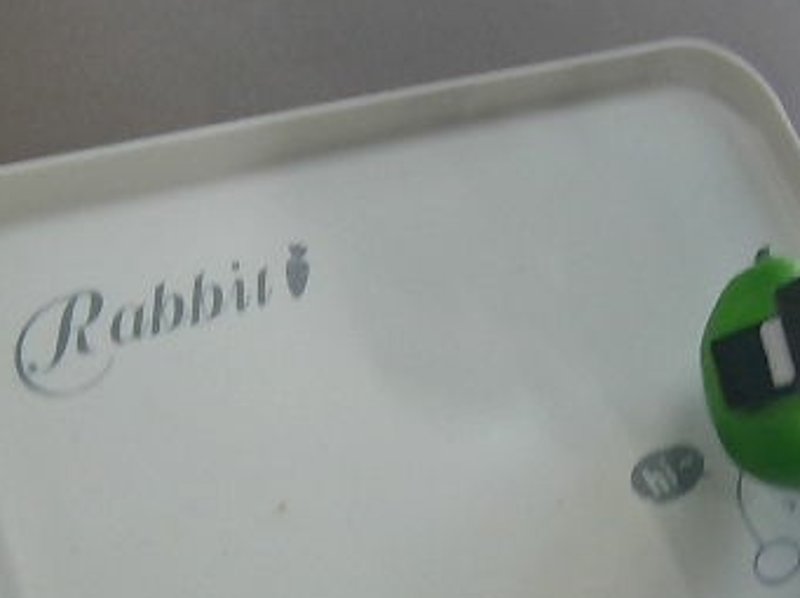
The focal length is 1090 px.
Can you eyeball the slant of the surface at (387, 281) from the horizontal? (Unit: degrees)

0 degrees.

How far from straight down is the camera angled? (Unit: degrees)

29 degrees.

